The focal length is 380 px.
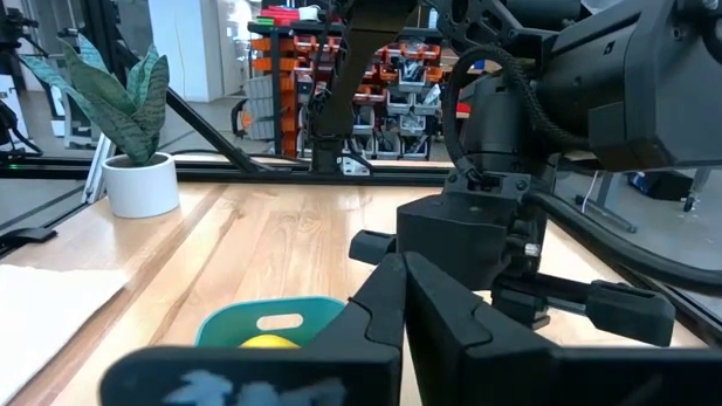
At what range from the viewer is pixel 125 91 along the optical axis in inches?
18.92

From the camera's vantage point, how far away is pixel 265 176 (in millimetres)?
685

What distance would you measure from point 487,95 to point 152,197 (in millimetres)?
482

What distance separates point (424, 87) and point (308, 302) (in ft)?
6.65

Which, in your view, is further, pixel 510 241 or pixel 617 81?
pixel 510 241

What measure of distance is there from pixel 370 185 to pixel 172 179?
1.065 feet

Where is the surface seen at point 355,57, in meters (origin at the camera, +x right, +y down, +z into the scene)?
(-0.007, -0.186, 0.491)

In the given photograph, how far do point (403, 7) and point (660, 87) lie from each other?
32.2 centimetres

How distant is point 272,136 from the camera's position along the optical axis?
2.79 meters

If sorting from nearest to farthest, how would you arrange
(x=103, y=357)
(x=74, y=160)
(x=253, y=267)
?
(x=103, y=357), (x=253, y=267), (x=74, y=160)

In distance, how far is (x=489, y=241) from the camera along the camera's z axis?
0.16 metres

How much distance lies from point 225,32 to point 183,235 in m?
4.81

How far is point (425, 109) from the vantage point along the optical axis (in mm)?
2171

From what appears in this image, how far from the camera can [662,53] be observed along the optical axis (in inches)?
5.63

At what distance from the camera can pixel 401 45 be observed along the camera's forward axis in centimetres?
212.3

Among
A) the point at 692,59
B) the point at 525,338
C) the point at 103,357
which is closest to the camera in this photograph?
the point at 525,338

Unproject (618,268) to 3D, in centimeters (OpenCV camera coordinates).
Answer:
(30.0, 7.6, 43.9)

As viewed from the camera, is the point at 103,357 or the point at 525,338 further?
the point at 103,357

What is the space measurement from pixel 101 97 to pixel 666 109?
54.5cm

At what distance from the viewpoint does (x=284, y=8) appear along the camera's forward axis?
243.9cm

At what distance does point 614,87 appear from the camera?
15.2 centimetres

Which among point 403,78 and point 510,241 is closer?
point 510,241

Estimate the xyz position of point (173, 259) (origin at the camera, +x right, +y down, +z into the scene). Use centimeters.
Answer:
(-21.6, 6.5, 44.2)
